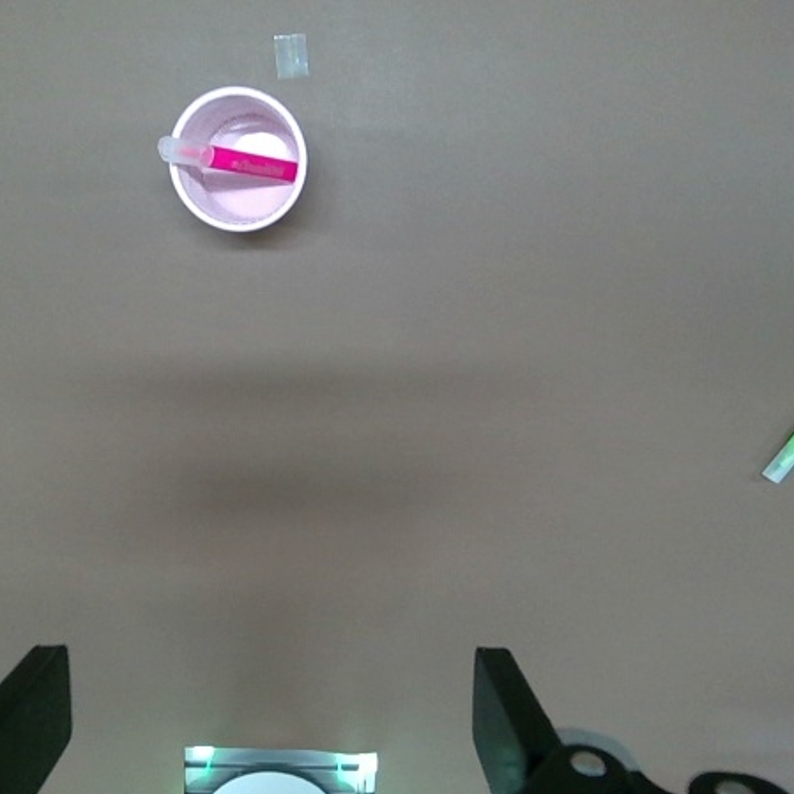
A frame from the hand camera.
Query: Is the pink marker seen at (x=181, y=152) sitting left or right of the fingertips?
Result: Left
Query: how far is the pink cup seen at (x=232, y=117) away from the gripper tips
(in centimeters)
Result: 43.4 centimeters
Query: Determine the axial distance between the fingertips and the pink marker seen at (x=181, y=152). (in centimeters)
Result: 28.9 centimeters
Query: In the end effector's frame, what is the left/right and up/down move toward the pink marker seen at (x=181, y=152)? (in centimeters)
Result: 7.8 centimeters to the left, 19.7 centimeters up
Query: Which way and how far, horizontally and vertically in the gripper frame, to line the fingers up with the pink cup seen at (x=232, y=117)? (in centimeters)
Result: 5.3 centimeters to the left, 24.1 centimeters up
